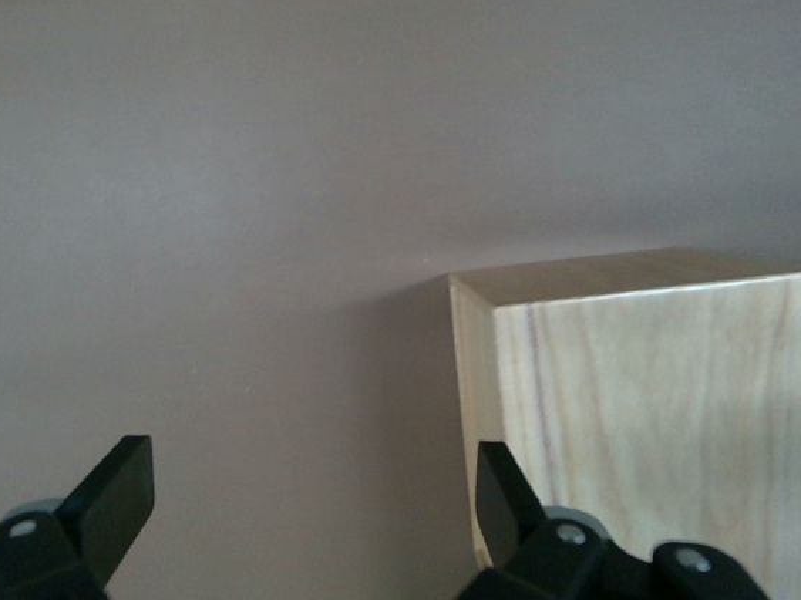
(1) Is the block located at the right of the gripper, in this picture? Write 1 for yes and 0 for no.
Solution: 1
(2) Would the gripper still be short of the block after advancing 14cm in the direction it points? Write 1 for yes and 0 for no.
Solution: 1
